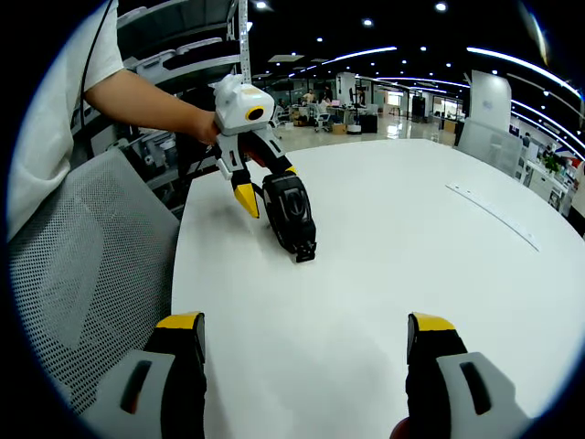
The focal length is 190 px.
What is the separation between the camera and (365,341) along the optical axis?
0.460 feet

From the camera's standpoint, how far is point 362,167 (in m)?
0.46

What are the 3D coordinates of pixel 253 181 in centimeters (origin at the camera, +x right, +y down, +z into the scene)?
(-10.9, -10.2, 43.8)

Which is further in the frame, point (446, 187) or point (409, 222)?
point (446, 187)

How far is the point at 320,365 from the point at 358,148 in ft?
2.15

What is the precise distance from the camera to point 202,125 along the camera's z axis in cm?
25.2

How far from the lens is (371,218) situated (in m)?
0.28

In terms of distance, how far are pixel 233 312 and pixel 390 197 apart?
320mm

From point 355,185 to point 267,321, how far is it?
0.31m

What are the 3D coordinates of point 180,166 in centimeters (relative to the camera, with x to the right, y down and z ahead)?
(-63.9, -31.1, 86.3)

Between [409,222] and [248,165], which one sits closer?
[409,222]

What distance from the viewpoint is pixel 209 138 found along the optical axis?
257 mm

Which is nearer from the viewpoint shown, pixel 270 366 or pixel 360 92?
pixel 270 366

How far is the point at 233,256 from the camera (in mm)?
241

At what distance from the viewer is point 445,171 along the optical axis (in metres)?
0.45

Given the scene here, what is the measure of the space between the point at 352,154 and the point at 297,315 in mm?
529

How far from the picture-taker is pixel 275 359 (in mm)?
134

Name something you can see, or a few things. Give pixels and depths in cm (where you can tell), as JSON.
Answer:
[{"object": "grey mesh chair", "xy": [82, 273]}, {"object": "white power strip", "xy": [494, 213]}, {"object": "black tape measure", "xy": [292, 213], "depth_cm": 21.4}]
